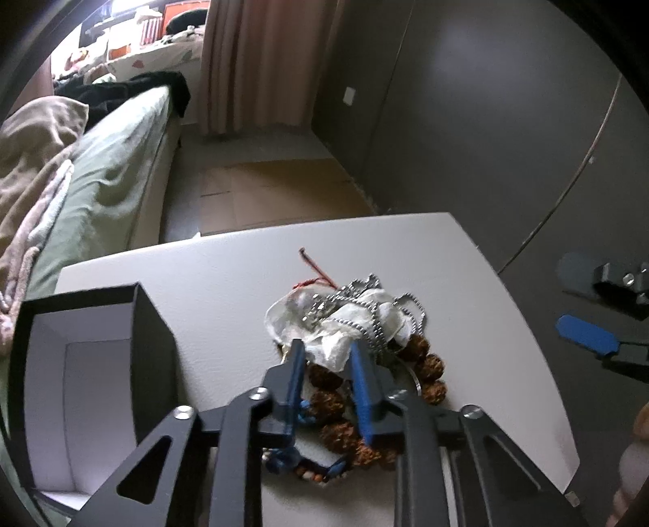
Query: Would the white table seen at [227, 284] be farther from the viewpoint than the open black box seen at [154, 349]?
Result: Yes.
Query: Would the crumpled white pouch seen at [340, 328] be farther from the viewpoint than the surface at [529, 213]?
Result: No.
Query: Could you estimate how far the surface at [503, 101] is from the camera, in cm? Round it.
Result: 37 cm.
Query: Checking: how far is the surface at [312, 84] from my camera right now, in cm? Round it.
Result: 111 cm.
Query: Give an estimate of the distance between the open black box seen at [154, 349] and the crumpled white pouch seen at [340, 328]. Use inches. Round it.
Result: 4 in.
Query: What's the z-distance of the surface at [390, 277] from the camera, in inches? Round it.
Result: 8 in.
